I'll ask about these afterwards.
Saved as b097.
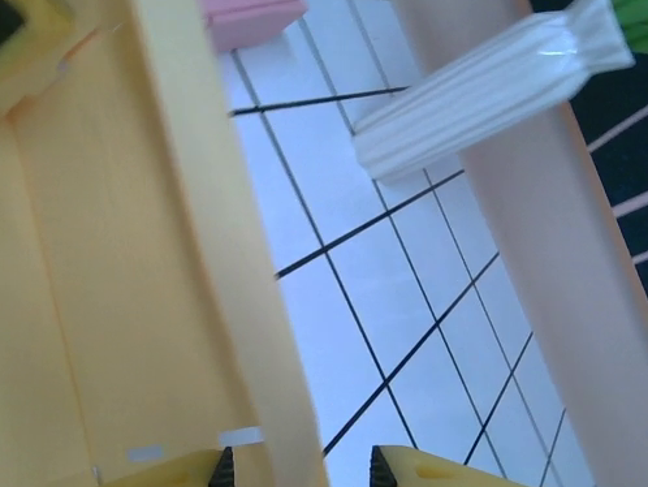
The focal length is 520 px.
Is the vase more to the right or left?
right
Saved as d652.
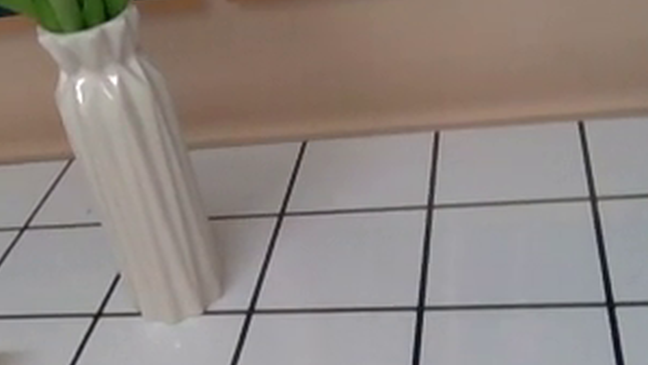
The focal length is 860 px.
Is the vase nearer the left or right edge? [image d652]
left
